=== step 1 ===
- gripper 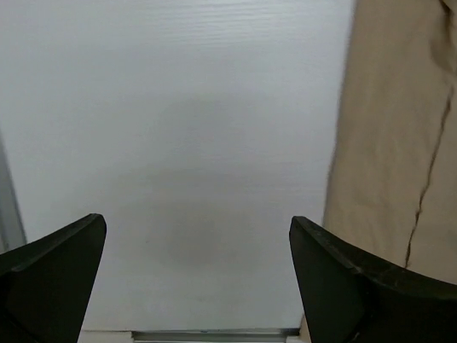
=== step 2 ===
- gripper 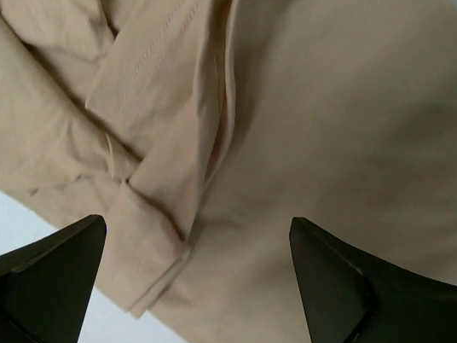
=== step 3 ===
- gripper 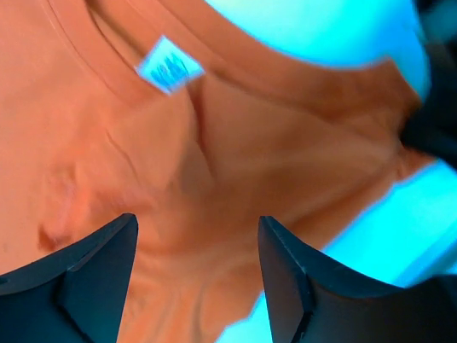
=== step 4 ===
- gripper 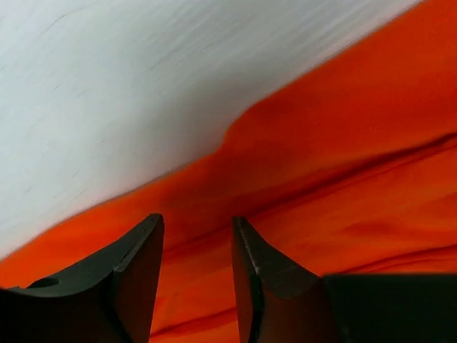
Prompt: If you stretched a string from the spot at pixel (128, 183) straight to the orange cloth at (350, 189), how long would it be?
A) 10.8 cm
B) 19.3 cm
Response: A

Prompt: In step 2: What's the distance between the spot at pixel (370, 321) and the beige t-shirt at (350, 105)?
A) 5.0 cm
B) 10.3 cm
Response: B

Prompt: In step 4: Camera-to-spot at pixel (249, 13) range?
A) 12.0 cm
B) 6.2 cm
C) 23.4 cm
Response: A

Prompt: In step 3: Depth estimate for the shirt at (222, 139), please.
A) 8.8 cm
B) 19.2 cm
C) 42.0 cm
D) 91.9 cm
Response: B

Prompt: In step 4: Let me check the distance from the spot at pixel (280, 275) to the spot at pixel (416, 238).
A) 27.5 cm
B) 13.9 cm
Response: B

